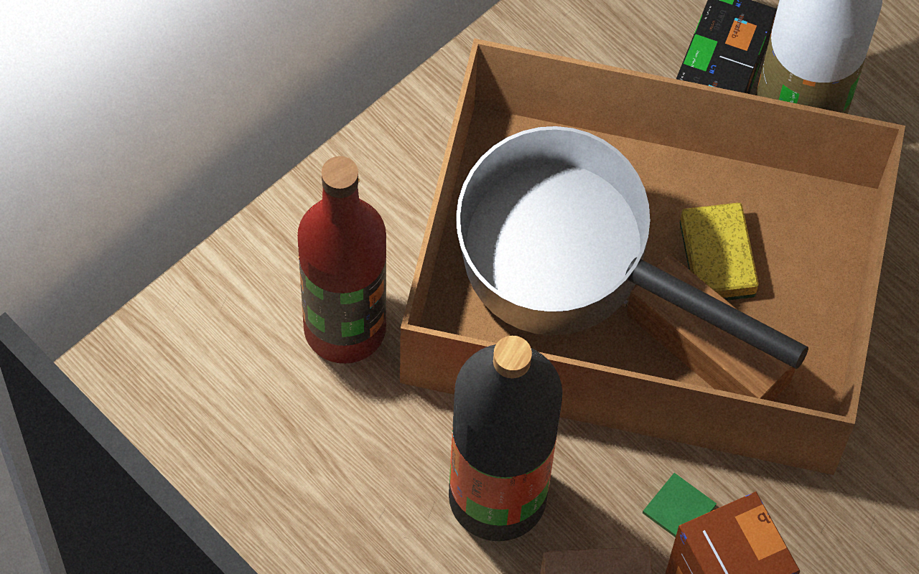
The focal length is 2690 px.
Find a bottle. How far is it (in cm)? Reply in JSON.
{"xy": [342, 269], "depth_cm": 227.8}
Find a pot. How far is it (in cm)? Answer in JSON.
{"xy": [574, 240], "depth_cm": 244.9}
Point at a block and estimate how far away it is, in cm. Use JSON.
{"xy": [707, 341], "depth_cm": 240.8}
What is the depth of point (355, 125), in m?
2.557
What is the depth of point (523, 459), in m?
2.210
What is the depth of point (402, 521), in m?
2.386
